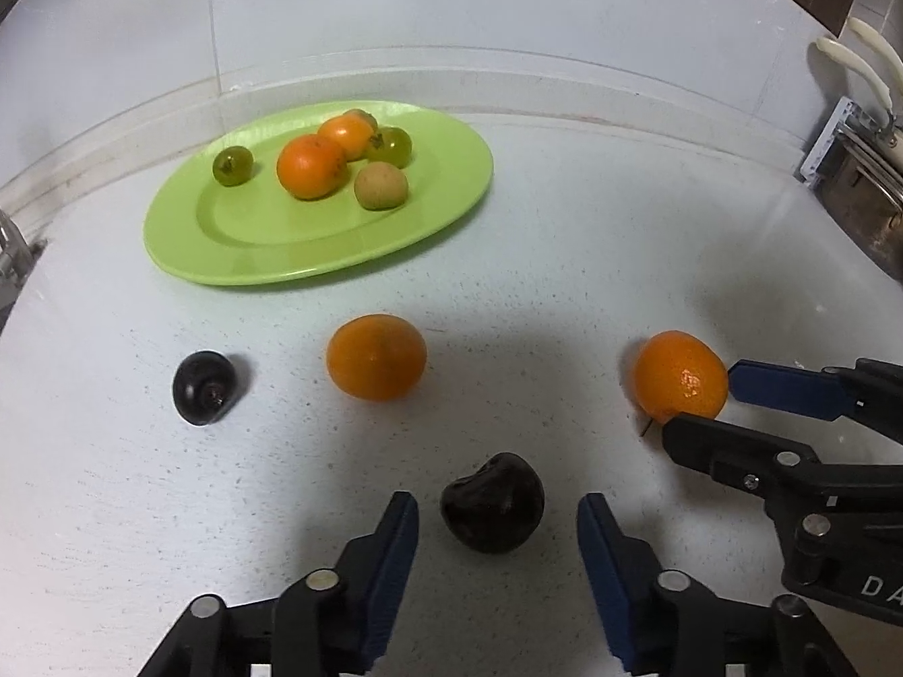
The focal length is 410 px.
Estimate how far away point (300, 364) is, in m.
0.154
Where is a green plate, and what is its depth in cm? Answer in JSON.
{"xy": [435, 210], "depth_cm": 19.2}
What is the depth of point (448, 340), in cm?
17.1
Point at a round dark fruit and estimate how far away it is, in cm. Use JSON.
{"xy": [204, 387], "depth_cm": 12.1}
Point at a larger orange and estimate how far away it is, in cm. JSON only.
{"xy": [681, 376], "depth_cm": 13.9}
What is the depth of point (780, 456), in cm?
9.3
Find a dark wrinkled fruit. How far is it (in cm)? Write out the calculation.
Location: (494, 511)
Endpoints: (453, 535), (540, 480)
Apparent size = √((540 − 453)² + (535 − 480)²) = 103 px
True size ≈ 3.0 cm
Distance from the camera = focal length × true size / apparent size = 410 × 3.0 / 103 = 11.9 cm
